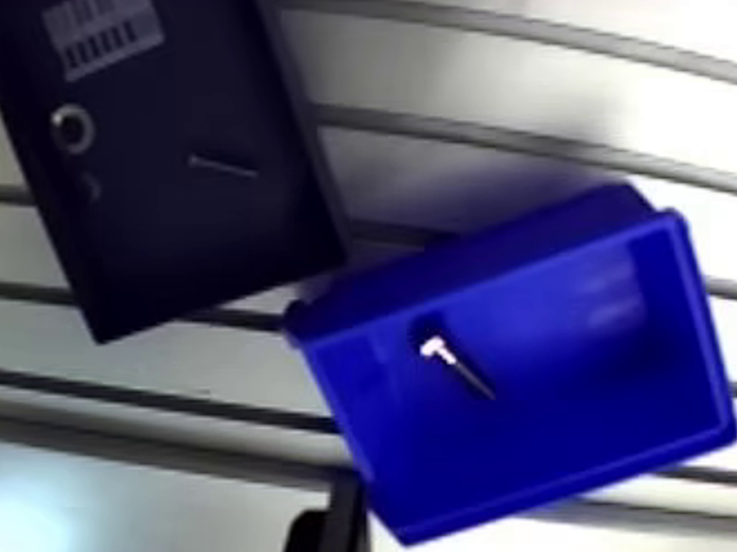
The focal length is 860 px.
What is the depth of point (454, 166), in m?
0.364
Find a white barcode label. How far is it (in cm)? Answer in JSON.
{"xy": [103, 25], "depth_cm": 33.0}
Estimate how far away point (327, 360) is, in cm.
37.2
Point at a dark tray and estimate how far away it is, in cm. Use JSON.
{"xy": [144, 79], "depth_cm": 34.1}
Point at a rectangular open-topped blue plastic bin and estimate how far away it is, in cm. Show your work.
Position in the image: (561, 296)
Opposite edges: (472, 236), (564, 497)
Span in pixels = sqrt((564 - 472)^2 + (497 - 236)^2) = 277 px
Physical span: about 11.6 cm
Distance = focal length * physical span / span in pixels = 860 * 11.6 / 277 = 36.0 cm
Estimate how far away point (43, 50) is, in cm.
33.4
